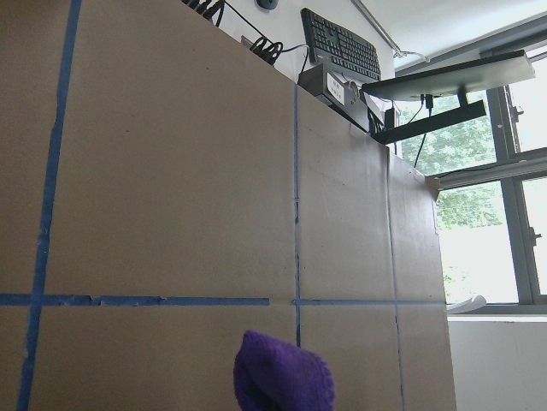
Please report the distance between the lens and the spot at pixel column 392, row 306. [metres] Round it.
About 0.94 m.
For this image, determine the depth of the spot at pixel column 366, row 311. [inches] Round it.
Estimated at 33 in.
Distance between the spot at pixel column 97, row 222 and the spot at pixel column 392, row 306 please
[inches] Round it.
29 in or so.
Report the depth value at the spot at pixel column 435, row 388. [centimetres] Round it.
About 108 cm.
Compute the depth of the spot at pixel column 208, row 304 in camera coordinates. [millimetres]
The camera is 502 mm from the spot at pixel column 208, row 304.
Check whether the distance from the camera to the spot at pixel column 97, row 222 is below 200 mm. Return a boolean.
false
